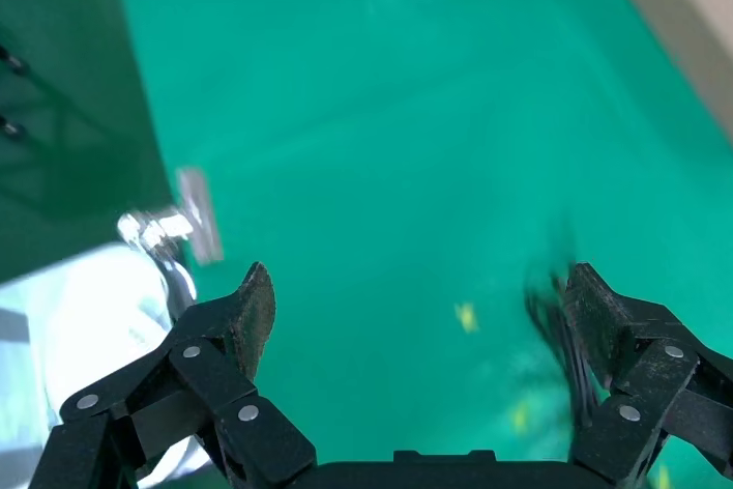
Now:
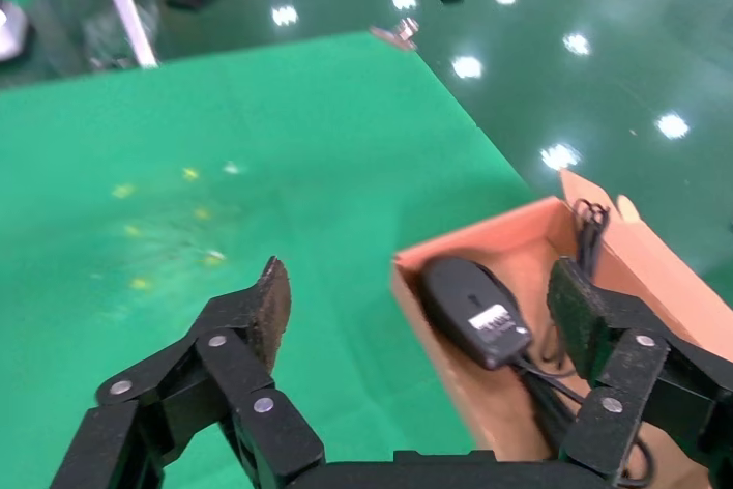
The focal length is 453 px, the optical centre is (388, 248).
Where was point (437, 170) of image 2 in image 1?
out of view
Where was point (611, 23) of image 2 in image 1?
out of view
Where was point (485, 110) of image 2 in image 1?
out of view
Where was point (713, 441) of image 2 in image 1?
on the gripper
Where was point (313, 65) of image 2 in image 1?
out of view
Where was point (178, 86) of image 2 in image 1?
out of view
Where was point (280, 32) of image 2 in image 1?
out of view
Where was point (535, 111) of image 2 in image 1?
out of view
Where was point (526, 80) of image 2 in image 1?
out of view
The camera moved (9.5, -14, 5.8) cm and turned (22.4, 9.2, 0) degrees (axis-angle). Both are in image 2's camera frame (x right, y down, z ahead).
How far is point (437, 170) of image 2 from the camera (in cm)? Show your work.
Same point in image 1: out of view, so can't triangulate
Depth by eye ≈ 53.2 cm
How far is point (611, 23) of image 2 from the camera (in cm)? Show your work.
Same point in image 1: out of view, so can't triangulate
Depth by eye ≈ 191.8 cm
